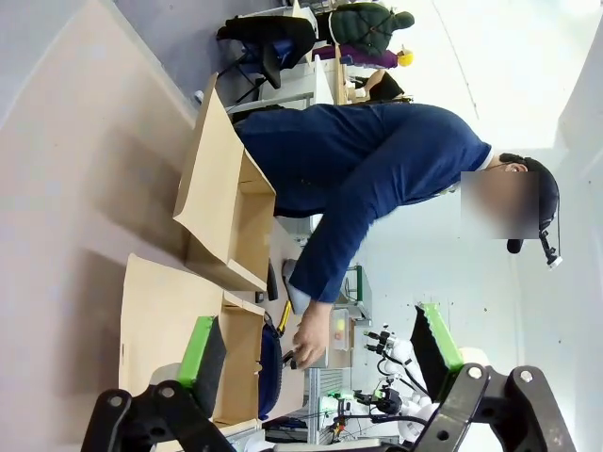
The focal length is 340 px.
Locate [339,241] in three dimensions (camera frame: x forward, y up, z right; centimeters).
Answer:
(72.5, -2.2, 8.2)

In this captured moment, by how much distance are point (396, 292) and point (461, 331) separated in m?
0.81

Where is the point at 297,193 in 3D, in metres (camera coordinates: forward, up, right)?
(0.935, 0.103, -0.011)

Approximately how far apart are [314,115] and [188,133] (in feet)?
1.18

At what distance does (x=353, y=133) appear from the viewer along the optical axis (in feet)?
2.67

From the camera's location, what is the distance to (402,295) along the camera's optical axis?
11.214 feet

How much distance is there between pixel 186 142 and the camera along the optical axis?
1.970 feet

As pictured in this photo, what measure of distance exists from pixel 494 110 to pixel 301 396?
2.67m

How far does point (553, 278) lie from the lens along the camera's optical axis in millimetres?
2335

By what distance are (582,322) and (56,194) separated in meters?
2.85

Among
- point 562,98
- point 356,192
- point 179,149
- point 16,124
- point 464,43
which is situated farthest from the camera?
point 464,43

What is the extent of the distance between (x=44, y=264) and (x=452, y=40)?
10.643ft

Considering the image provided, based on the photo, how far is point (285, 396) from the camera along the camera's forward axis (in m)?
1.01

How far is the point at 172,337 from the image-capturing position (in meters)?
0.41

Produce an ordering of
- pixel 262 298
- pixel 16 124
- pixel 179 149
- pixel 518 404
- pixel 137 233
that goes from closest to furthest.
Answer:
pixel 518 404, pixel 16 124, pixel 137 233, pixel 179 149, pixel 262 298

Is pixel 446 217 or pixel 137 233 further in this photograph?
pixel 446 217

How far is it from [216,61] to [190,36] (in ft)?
1.08

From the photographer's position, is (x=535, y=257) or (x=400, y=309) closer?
(x=535, y=257)

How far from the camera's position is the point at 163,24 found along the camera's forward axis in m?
1.56

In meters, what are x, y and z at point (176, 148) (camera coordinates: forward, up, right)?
(0.572, 0.148, -0.223)

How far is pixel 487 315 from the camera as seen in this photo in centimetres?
301.9

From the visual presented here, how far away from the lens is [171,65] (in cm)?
166.5

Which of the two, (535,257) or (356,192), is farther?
(535,257)
